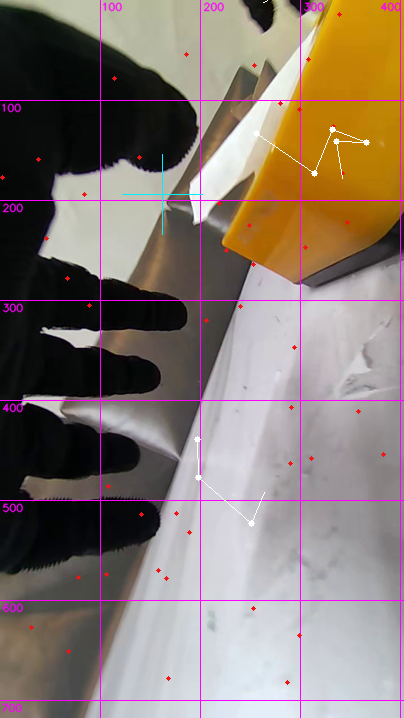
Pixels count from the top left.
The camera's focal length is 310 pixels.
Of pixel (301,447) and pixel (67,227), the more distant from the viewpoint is pixel (67,227).
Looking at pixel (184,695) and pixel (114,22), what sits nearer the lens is pixel (184,695).
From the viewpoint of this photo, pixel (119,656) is 13.6 inches away.
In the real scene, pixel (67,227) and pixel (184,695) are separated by 21.4 inches, point to point.
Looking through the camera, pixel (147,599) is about 12.9 inches away.
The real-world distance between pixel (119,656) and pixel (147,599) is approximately 3.6 inches.
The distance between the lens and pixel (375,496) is 4.1 inches.
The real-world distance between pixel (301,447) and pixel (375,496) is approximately 2.2 inches.
